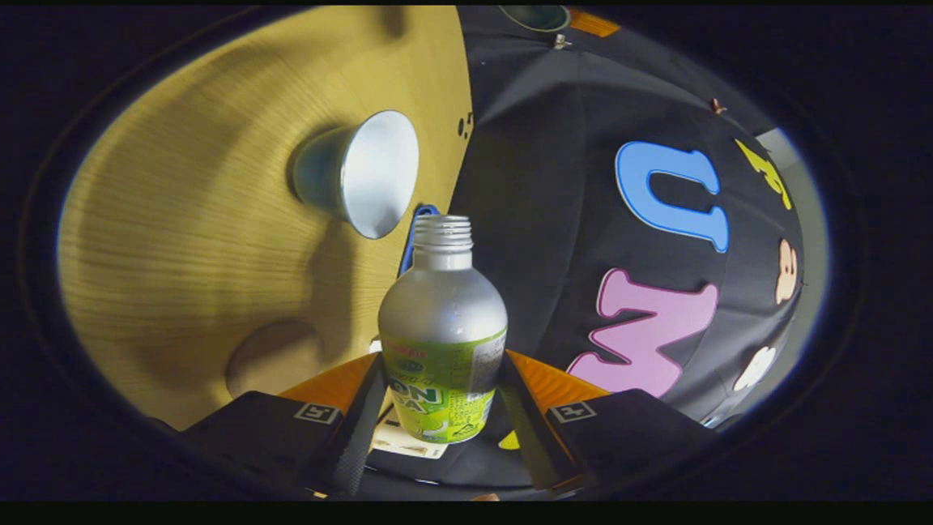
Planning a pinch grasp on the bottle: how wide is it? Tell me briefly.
The width of the bottle is 62 millimetres.
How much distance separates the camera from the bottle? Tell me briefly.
The distance from the camera to the bottle is 105 millimetres.
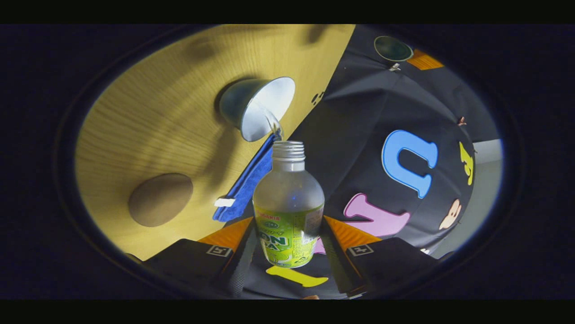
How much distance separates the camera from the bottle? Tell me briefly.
The distance from the camera to the bottle is 105 millimetres.
